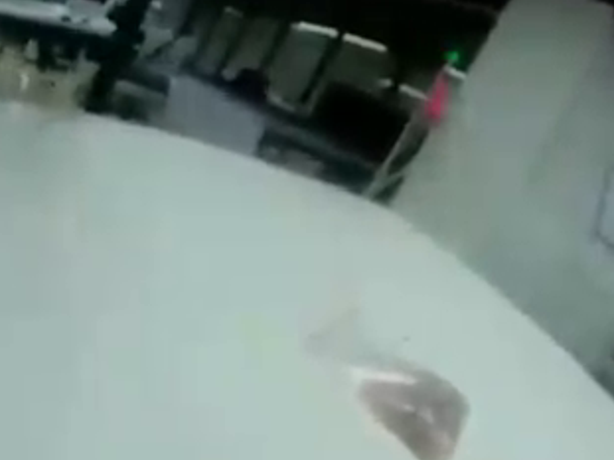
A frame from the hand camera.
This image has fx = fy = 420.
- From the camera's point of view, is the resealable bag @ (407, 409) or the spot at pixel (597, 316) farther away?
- the spot at pixel (597, 316)
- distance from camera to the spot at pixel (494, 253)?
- 2.50 m
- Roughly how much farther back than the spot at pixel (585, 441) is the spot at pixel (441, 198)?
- 2.21 m
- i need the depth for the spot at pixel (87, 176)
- 0.35 m
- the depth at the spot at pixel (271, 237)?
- 0.43 m
